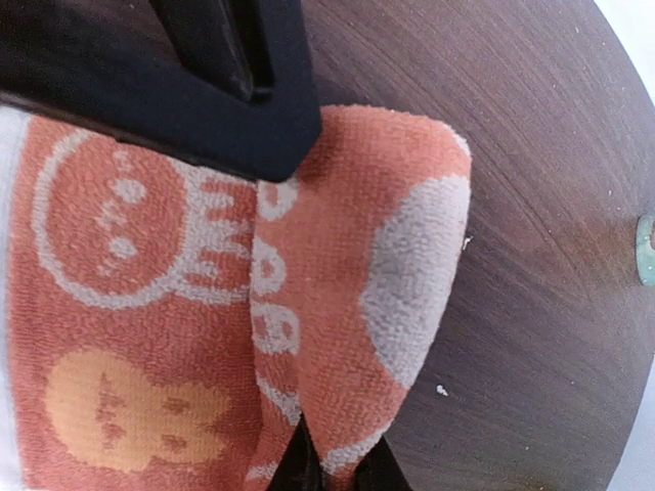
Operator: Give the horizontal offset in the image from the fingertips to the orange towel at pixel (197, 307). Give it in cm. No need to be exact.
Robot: left 4 cm
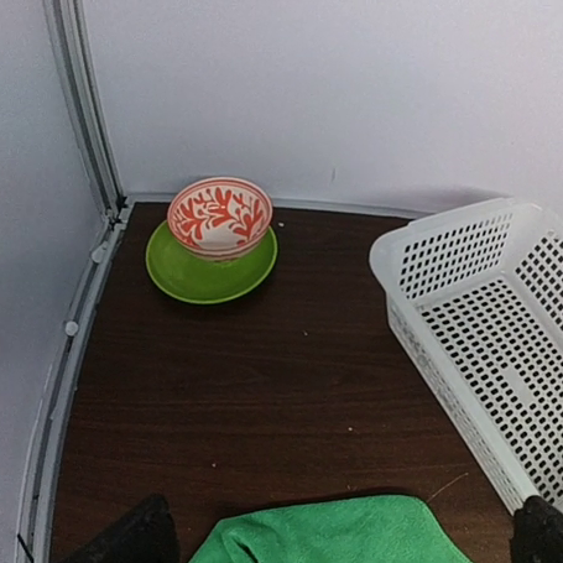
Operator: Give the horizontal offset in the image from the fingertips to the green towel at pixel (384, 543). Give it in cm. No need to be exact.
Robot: right 3 cm
